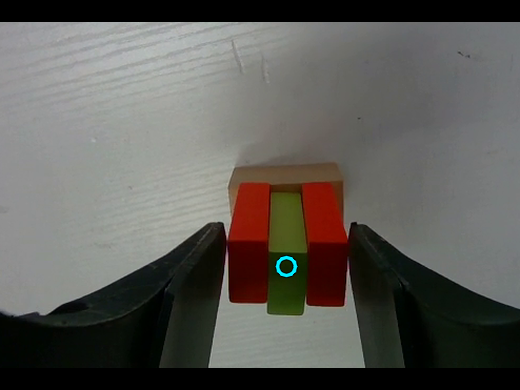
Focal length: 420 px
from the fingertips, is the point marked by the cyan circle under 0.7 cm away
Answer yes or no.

no

